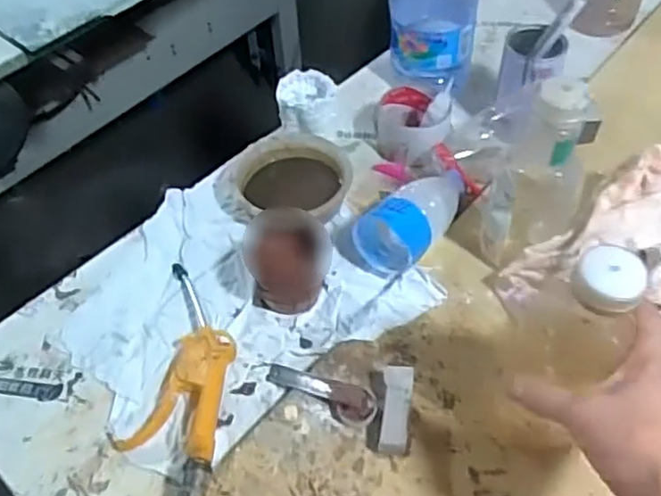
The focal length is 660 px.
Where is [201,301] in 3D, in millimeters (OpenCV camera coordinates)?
(-127, 52, 648)

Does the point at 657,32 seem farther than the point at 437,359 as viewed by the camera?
Yes

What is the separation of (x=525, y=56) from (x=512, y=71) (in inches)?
0.79

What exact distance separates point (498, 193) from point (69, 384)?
16.56 inches

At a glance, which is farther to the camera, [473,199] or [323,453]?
[473,199]

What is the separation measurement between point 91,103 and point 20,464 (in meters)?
1.161

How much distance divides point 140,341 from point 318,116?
31.4 centimetres

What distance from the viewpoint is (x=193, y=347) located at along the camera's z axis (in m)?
0.594

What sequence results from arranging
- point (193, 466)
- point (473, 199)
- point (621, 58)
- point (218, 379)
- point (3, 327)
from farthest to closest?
point (621, 58), point (473, 199), point (3, 327), point (218, 379), point (193, 466)

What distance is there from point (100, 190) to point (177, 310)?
145.7cm

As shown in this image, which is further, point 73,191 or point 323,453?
point 73,191

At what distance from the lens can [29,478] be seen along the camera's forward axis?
0.545 m

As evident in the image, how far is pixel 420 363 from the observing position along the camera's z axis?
58.6cm

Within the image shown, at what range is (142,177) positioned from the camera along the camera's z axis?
2.035 m

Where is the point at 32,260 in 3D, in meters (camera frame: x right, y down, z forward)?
(-0.862, 0.035, 1.910)

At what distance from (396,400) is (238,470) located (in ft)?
0.452

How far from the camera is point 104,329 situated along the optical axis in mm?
632

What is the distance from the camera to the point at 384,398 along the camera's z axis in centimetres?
55.4

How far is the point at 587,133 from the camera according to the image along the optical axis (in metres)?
0.742

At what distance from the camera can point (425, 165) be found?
741 millimetres

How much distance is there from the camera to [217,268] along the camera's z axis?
0.677m

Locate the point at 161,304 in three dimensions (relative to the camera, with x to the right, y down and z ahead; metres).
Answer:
(-0.166, 0.056, 0.650)

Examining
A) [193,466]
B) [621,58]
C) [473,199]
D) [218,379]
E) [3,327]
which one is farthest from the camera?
[621,58]
